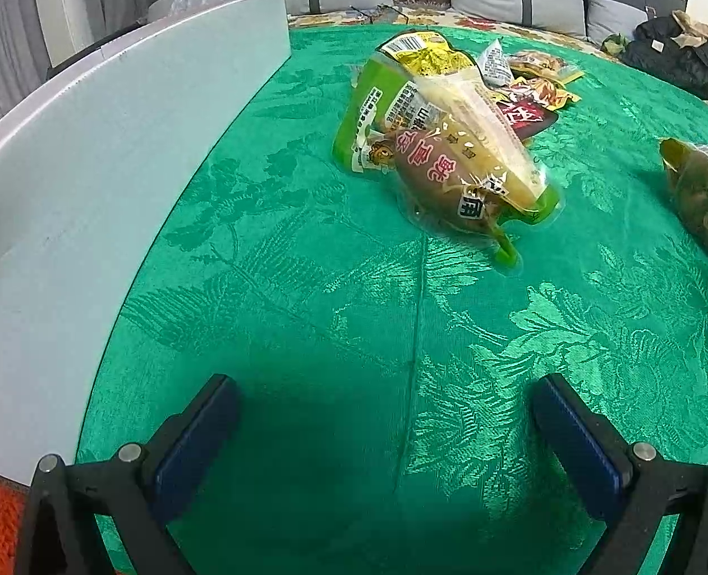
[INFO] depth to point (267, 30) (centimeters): 26.7
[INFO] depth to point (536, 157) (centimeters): 19.5
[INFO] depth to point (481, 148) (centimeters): 13.2
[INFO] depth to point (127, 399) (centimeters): 11.7
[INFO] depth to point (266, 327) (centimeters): 13.5
